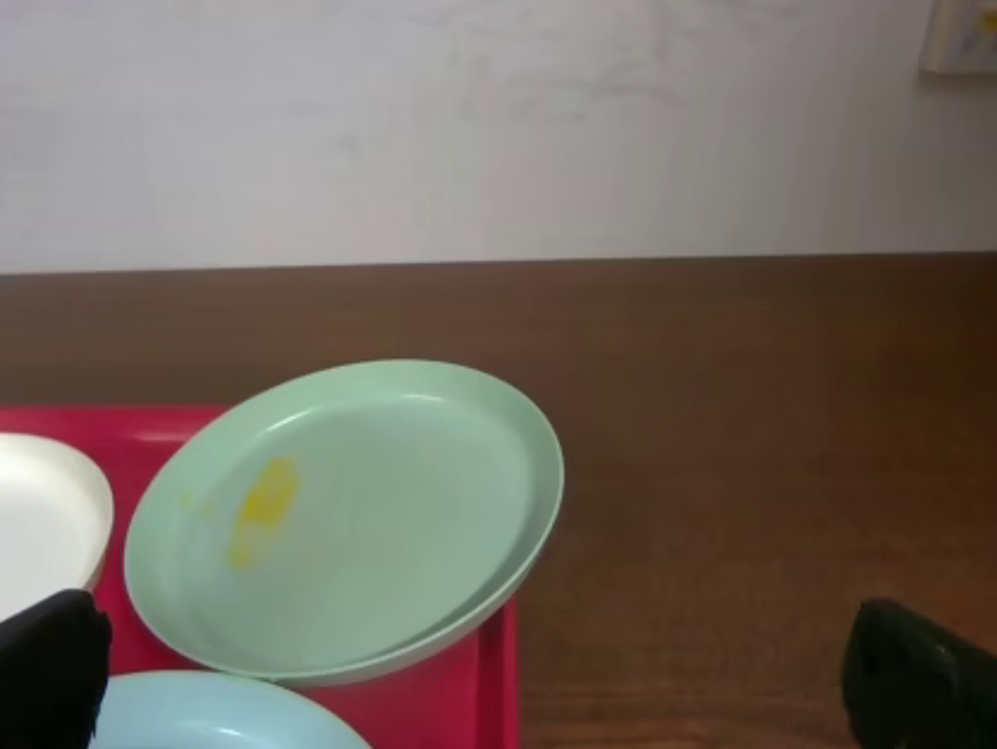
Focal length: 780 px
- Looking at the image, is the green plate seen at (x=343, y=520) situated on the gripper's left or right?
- left
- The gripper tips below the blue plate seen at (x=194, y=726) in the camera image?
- no
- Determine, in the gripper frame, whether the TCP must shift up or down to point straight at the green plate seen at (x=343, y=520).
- down
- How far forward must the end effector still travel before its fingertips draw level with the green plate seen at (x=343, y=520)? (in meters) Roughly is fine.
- 0.21 m
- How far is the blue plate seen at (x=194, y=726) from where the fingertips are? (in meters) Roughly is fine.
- 0.21 m
